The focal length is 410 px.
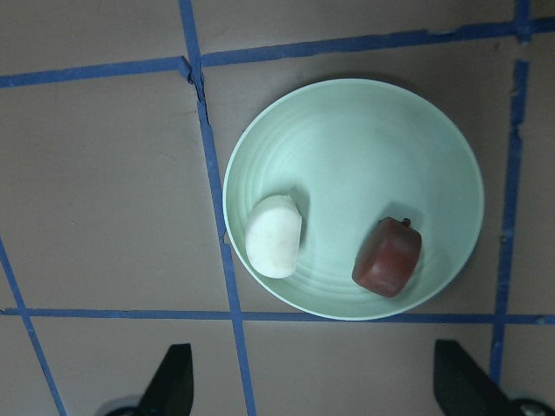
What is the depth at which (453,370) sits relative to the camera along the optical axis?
13.0cm

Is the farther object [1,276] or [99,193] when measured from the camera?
[1,276]

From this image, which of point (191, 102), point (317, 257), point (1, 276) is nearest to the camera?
point (191, 102)

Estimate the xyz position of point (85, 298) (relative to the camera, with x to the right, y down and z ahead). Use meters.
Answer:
(-0.200, 0.094, 0.423)

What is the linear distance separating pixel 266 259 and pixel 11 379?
38.7cm

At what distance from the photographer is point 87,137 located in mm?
358

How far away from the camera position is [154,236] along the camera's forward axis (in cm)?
38.3

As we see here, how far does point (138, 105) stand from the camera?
13.39 inches

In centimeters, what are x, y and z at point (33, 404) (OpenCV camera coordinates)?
(-29.8, 24.0, 49.4)

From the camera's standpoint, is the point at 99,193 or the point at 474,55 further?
the point at 99,193

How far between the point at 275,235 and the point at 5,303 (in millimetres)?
330

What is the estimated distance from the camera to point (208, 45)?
315 mm

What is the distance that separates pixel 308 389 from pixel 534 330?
0.720ft

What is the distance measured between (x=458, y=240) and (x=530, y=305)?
0.100 metres

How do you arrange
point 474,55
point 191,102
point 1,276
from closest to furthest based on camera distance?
point 474,55 < point 191,102 < point 1,276

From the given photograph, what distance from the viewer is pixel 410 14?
0.287m

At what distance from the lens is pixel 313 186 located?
0.338 meters

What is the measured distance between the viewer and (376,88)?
28.7 cm

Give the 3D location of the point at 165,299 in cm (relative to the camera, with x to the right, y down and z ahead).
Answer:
(-11.3, 9.2, 40.7)

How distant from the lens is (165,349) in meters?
0.431

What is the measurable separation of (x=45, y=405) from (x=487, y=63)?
586 millimetres

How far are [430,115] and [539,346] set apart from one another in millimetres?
238

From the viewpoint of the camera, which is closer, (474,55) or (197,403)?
(474,55)
